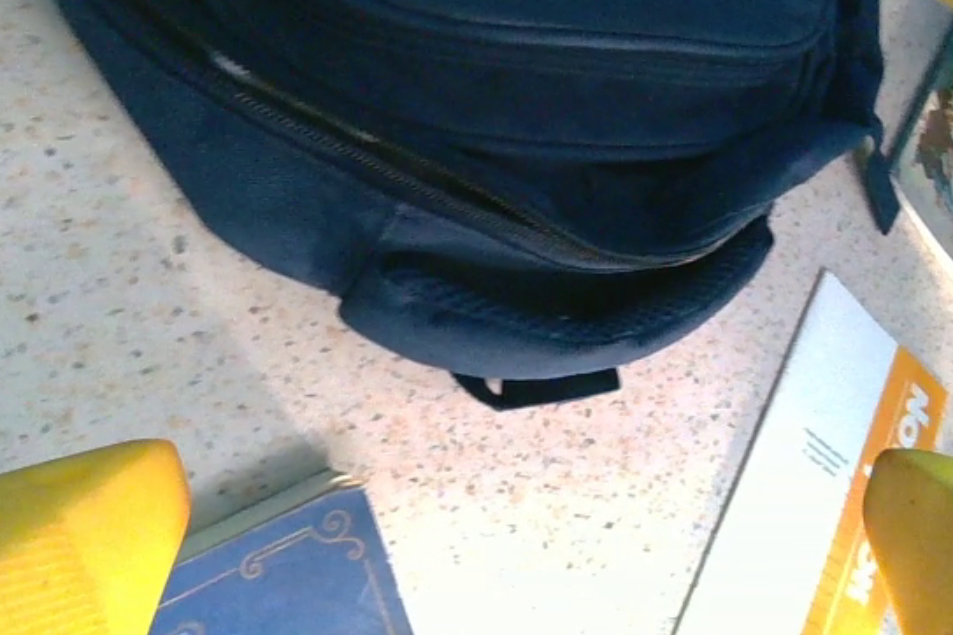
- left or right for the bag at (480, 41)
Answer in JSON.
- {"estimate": "left"}
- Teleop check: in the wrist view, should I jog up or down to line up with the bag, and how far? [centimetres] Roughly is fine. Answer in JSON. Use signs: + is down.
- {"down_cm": -3}
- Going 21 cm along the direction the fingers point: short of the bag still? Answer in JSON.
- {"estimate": false}
